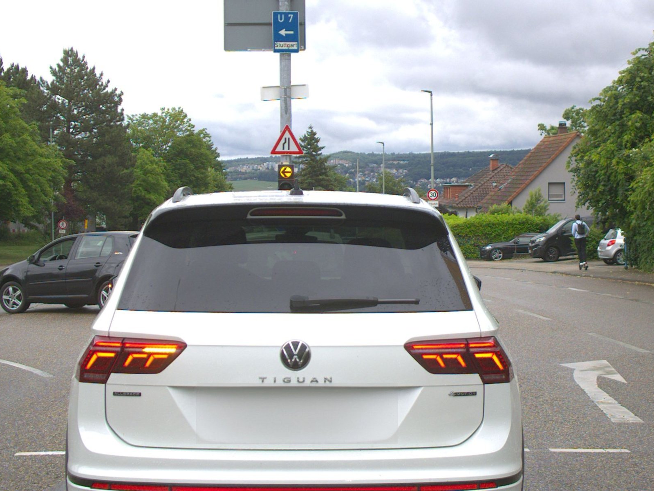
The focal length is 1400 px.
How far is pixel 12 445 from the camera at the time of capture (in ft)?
32.0

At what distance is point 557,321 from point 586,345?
388cm

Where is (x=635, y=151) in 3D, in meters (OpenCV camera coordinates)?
(9.97, -3.02, 45.23)

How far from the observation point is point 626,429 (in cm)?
1049

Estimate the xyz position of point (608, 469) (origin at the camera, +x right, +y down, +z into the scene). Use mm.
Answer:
(1795, 1412, 8907)

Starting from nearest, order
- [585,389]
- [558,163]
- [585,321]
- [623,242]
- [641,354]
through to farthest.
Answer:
[585,389] < [641,354] < [585,321] < [623,242] < [558,163]

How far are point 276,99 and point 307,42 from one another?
61.5 inches

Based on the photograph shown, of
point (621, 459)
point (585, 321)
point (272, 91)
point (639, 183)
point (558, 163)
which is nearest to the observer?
point (621, 459)

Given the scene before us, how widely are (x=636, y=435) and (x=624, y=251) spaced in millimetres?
44558

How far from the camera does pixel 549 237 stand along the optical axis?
204 ft

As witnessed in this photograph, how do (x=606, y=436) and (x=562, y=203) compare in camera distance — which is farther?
(x=562, y=203)

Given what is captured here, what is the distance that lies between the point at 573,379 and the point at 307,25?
21.4 meters

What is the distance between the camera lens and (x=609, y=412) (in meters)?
11.4

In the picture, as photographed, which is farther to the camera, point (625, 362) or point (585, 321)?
point (585, 321)

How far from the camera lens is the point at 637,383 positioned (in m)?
13.7

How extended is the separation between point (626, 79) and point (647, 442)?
38.6 m

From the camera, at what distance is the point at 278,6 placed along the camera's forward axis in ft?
112

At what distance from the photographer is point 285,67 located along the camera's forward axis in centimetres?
3383

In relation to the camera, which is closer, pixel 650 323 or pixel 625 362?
pixel 625 362

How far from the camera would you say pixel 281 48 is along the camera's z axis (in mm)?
34216

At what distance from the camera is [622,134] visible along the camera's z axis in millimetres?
46680

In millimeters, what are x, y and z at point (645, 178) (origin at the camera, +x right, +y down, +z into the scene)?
(10388, -2180, 45656)

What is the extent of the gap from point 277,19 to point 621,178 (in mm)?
16550
